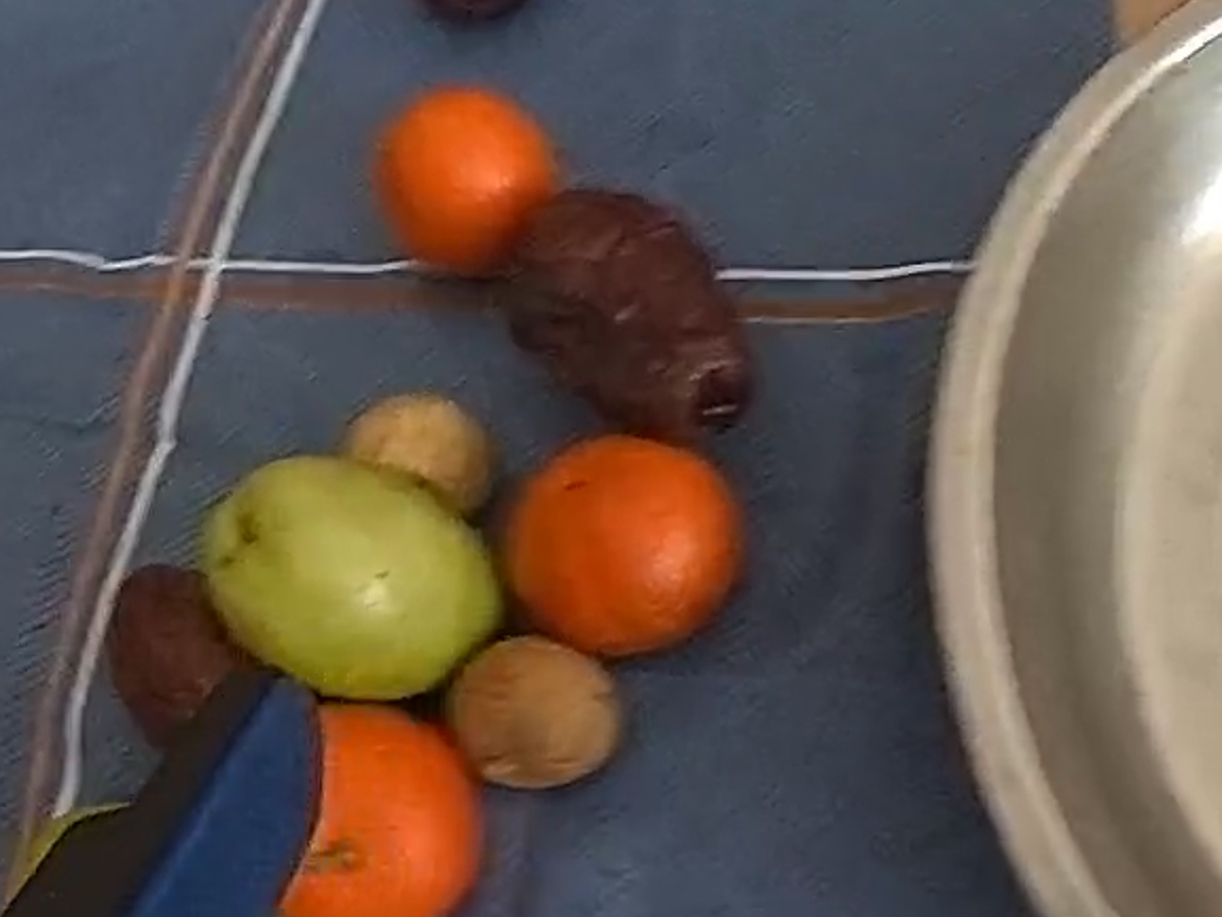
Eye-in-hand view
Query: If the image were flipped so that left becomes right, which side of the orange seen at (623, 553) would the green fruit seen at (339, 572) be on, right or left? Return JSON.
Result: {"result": "right"}
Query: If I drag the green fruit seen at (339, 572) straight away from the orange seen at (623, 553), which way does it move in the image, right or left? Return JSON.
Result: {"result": "left"}
